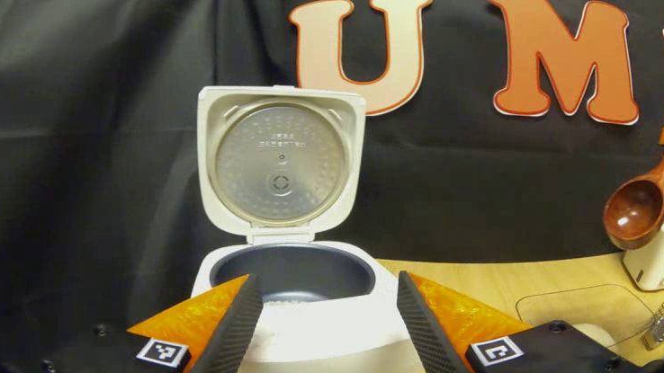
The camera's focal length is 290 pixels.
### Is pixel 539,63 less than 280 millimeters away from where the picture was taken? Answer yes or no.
No

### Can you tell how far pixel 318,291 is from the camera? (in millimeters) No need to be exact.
Approximately 424 millimeters

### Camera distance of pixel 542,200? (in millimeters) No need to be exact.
Approximately 456 millimeters

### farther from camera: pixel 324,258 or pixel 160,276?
Pixel 160,276

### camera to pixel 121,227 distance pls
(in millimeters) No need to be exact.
Approximately 516 millimeters

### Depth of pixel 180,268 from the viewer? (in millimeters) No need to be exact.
Approximately 623 millimeters

